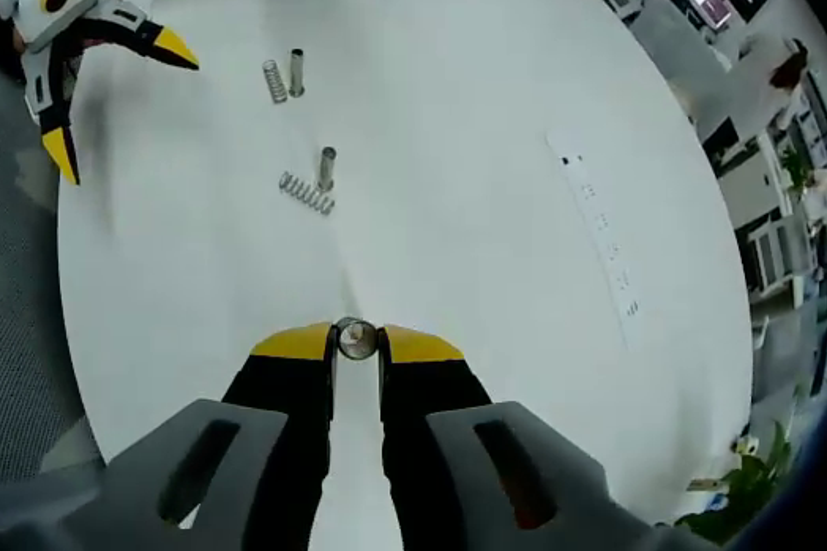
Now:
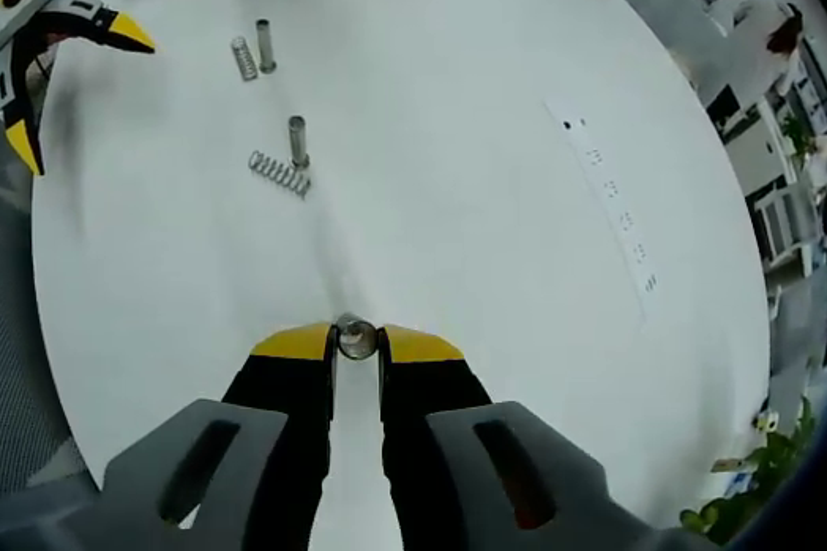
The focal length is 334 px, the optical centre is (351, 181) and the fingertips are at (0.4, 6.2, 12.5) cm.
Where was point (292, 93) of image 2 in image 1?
[318, 117]
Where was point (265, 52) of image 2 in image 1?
[296, 78]
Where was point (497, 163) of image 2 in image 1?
[499, 193]
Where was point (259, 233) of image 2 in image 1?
[284, 246]
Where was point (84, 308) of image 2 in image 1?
[109, 308]
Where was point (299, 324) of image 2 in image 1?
[300, 325]
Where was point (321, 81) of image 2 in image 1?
[343, 104]
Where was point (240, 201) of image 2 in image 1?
[263, 216]
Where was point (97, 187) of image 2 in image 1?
[127, 193]
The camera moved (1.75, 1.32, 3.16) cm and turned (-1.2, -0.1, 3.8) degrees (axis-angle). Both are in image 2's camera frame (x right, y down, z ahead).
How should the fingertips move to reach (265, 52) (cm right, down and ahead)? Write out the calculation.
In image 1: (296, 78)
Lens distortion: too large to triangulate
Estimated depth ≈ 28.3 cm
Right of the camera ≈ -7.8 cm
Down from the camera ≈ -11.8 cm
Offset = (right, down, depth) − fingertips = (-7.8, -11.8, 28.3) − (0.4, 6.2, 12.5) = (-8.2, -18.0, 15.8) cm
Between the fingers? no
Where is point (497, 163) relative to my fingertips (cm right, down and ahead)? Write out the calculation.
In image 1: (499, 193)
Lens distortion: too large to triangulate
Estimated depth ≈ 29.0 cm
Right of the camera ≈ 13.6 cm
Down from the camera ≈ -1.7 cm
Offset = (right, down, depth) − fingertips = (13.6, -1.7, 29.0) − (0.4, 6.2, 12.5) = (13.2, -7.9, 16.5) cm
Between the fingers? no
